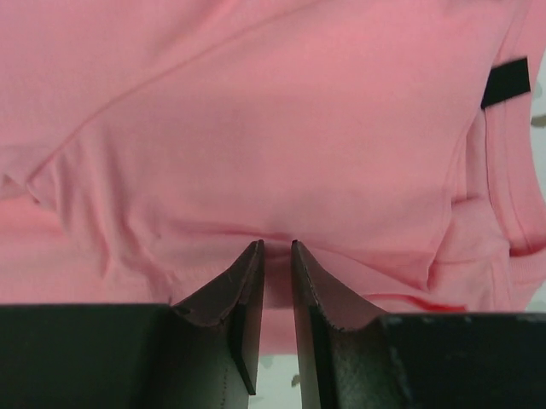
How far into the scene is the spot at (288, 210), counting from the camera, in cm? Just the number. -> 16.2
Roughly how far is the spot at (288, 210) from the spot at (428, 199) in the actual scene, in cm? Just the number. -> 6.9
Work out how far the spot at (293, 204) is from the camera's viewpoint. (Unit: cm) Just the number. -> 16.2
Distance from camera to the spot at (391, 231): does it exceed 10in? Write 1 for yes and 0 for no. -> 0
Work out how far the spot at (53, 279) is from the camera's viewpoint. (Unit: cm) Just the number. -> 16.8
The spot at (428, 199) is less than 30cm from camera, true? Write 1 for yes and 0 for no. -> 1
